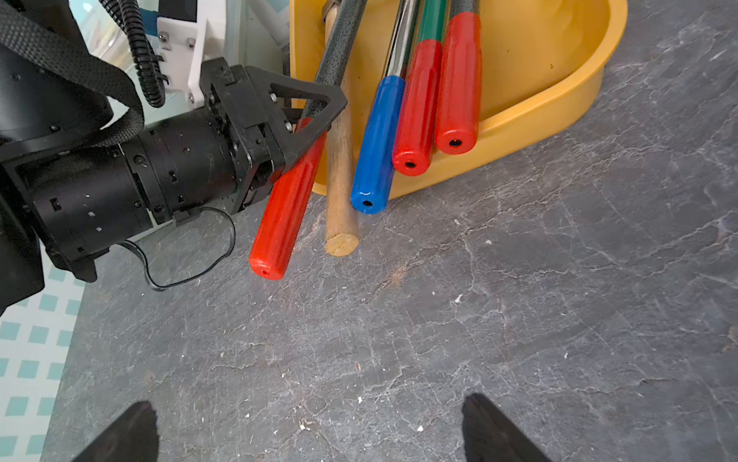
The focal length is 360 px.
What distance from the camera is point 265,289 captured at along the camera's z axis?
1.305ft

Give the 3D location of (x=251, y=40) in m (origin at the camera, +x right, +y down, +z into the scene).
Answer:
(-0.148, -0.223, 0.425)

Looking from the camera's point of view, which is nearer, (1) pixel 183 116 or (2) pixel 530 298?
(1) pixel 183 116

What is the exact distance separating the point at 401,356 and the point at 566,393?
0.360 feet

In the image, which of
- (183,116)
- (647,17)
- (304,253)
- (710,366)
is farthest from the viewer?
(304,253)

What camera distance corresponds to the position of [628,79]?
29.5 centimetres

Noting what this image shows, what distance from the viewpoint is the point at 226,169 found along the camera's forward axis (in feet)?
0.672

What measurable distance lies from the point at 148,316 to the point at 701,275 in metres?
0.591

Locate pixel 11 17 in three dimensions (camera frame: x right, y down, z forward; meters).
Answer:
(-0.140, -0.078, 0.116)

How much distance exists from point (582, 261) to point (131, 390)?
550 mm

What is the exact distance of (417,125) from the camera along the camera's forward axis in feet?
0.810

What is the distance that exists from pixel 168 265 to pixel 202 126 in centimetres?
39.4

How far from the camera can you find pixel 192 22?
22.3cm

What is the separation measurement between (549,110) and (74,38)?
0.886 ft

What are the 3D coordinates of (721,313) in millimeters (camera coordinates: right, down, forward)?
(188, 42, 234)

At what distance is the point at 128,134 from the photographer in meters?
0.170

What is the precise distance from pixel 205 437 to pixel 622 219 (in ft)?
1.378

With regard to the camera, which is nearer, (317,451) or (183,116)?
(183,116)

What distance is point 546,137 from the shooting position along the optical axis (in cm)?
29.4

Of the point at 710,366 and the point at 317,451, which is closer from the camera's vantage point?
the point at 710,366

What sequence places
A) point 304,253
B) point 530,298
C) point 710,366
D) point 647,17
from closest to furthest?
point 710,366
point 530,298
point 647,17
point 304,253

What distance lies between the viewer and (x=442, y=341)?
0.293 meters

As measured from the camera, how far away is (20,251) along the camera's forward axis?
13.9cm
